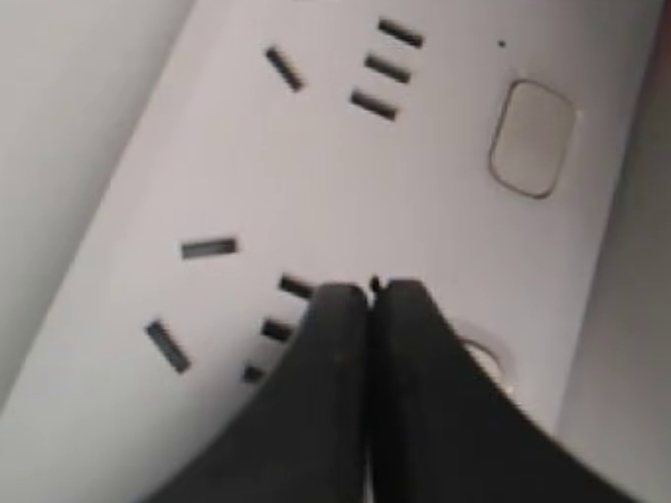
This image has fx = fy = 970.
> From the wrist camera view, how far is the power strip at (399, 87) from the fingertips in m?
0.055
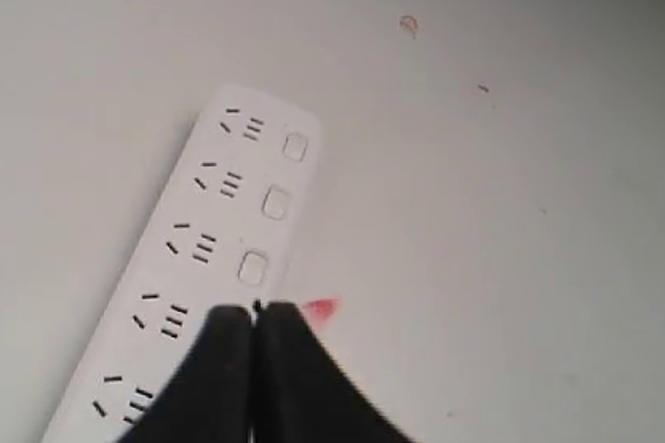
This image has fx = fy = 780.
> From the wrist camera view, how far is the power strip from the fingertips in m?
0.294
